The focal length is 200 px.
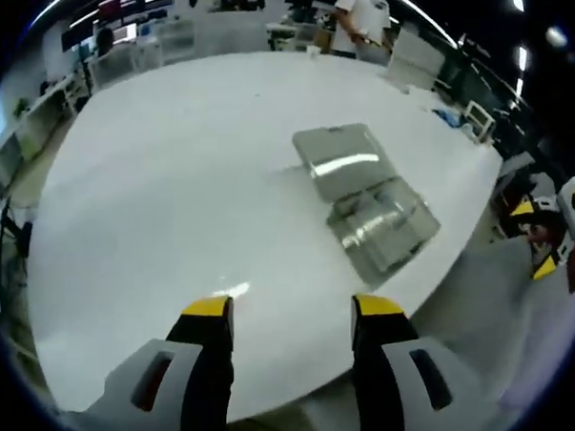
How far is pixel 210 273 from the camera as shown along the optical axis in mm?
231

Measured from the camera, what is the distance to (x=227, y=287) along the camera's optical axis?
22.6cm

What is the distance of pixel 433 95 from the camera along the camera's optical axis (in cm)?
107.2

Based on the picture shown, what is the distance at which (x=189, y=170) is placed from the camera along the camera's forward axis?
0.314 meters

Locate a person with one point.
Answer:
[361, 22]

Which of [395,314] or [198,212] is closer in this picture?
[395,314]

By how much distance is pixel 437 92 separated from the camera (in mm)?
1162

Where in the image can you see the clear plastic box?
[382, 228]

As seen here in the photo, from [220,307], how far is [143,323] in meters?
0.190

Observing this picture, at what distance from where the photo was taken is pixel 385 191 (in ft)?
0.996

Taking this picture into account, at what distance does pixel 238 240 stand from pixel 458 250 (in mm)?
422

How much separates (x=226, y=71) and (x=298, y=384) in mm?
884

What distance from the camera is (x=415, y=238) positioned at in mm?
255

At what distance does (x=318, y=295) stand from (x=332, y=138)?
9.30 inches

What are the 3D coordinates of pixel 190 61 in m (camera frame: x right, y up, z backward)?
(-0.468, 0.733, -0.678)

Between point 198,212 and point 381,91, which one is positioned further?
point 381,91

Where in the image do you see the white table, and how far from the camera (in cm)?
(167,208), 26.9 cm

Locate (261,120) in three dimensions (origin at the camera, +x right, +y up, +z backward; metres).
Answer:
(-0.058, 0.212, -0.418)

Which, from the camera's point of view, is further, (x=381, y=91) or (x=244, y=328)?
(x=381, y=91)

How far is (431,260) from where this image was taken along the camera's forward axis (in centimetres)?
28.4
